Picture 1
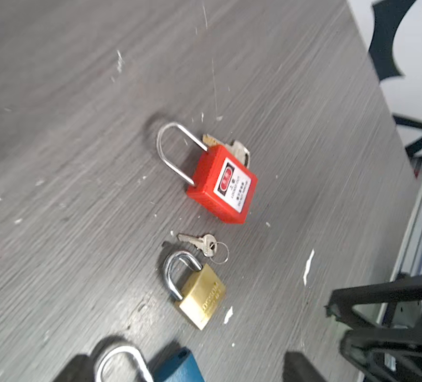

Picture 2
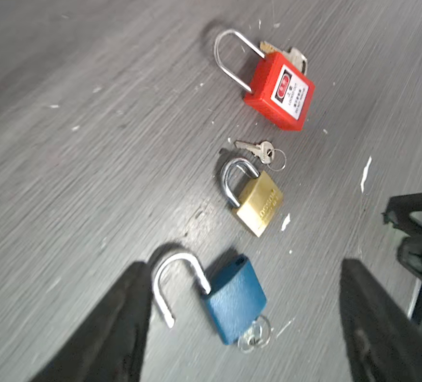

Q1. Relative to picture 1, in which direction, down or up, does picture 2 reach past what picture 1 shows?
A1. down

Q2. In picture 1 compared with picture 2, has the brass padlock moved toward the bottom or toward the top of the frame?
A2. toward the bottom

